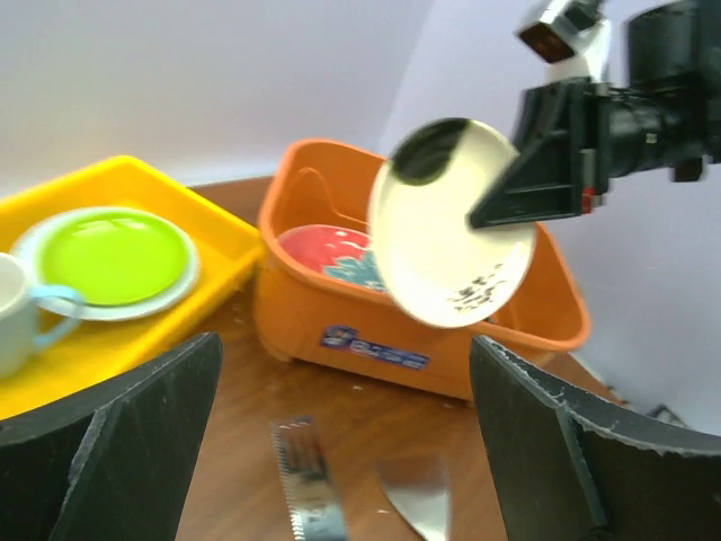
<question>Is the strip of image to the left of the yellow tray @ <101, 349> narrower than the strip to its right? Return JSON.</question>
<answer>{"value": "yes"}</answer>
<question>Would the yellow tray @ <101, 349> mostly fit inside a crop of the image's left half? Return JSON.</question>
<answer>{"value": "yes"}</answer>
